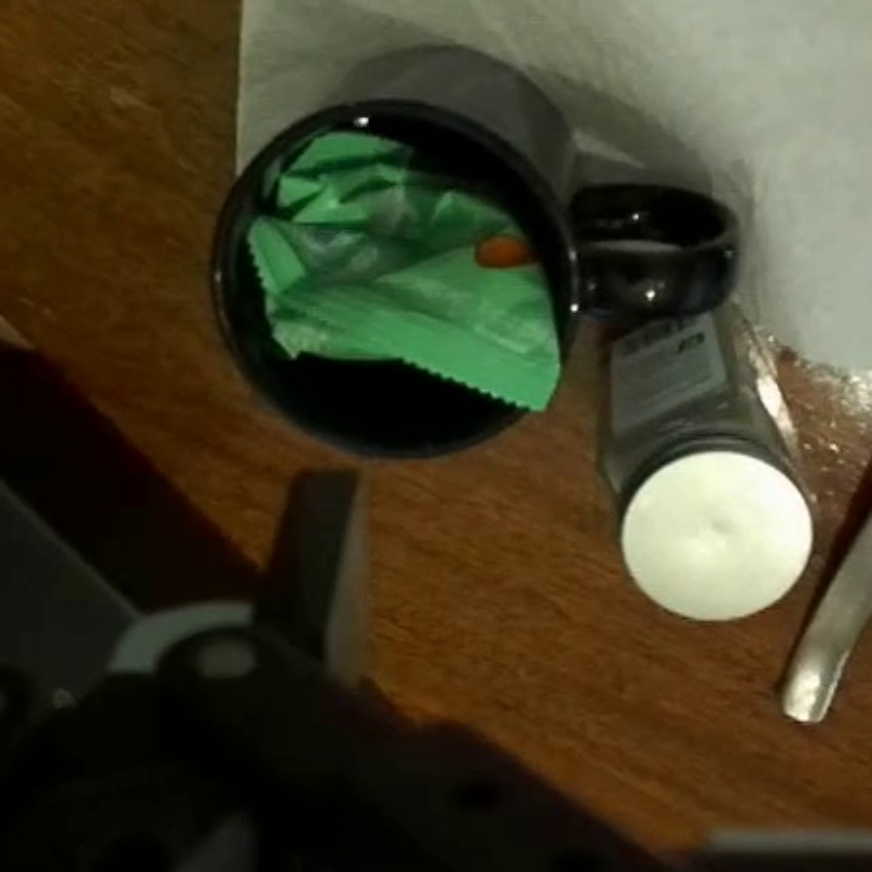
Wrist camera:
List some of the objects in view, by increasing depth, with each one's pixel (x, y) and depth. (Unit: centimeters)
- green wrapped packet: [357, 253]; 33.1 cm
- black mug: [620, 253]; 33.7 cm

